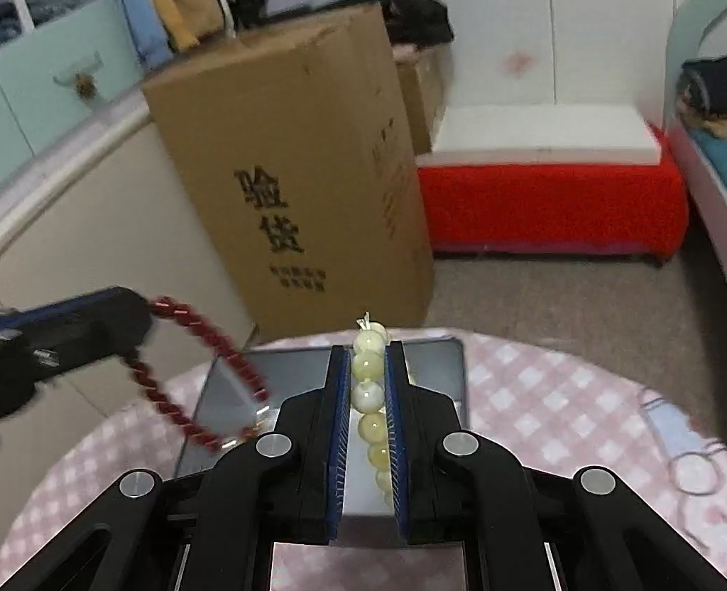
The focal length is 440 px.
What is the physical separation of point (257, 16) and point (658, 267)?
146.0 cm

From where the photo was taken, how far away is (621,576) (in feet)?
0.155

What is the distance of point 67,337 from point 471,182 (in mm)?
1127

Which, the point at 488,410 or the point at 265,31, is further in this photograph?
the point at 265,31

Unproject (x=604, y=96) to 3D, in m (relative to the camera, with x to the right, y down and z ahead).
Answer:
(0.774, -0.618, 1.142)

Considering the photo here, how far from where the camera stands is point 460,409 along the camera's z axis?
0.635 feet

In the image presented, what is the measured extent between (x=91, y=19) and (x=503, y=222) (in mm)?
1193

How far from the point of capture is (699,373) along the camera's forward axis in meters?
0.874

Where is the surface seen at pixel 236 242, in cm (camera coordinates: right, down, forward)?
(-30.5, -12.4, 102.2)

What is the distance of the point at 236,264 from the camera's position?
3.561 ft

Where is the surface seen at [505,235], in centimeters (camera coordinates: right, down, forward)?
(41.1, -16.9, 121.9)

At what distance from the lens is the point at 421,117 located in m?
1.078

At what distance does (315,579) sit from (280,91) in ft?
2.282

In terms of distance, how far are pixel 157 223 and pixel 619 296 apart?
48.78 inches

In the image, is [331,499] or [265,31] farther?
[265,31]

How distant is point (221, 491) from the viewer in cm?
6.8

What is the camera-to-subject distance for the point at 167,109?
0.776 metres

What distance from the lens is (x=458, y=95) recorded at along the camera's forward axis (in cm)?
130.9

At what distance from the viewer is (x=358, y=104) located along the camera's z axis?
28.75 inches

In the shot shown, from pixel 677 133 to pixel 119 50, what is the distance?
153.2 centimetres

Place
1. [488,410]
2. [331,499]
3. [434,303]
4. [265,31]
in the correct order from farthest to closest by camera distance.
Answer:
[434,303] > [265,31] > [488,410] > [331,499]

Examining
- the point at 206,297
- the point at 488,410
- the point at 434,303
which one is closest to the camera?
the point at 488,410
